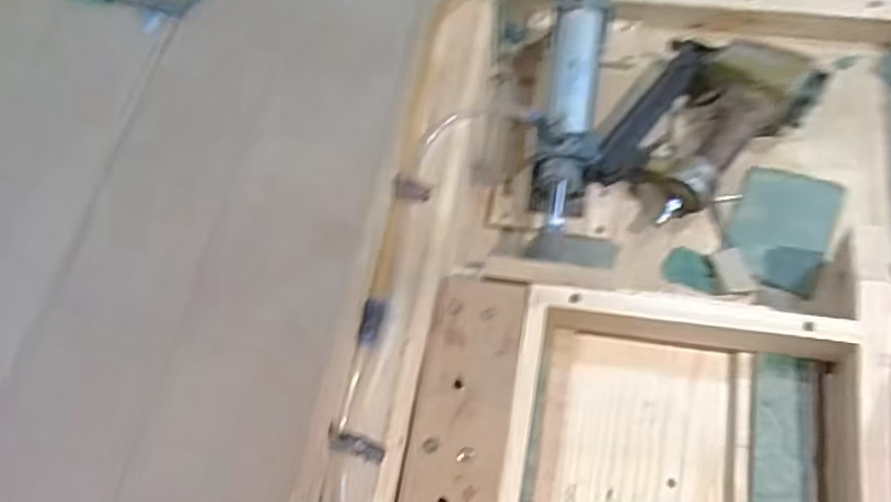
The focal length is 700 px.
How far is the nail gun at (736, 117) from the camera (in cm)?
70.0
